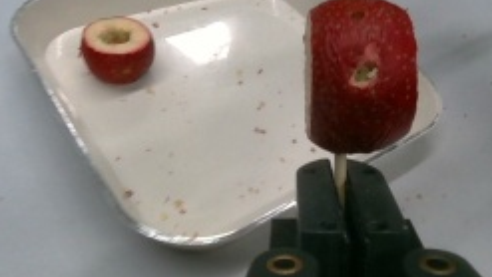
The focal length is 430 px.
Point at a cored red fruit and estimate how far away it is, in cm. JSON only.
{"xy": [359, 32], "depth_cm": 6.8}
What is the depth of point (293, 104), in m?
0.200
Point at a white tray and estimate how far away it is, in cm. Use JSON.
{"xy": [196, 146], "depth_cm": 17.4}
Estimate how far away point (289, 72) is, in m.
0.214
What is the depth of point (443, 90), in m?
0.233
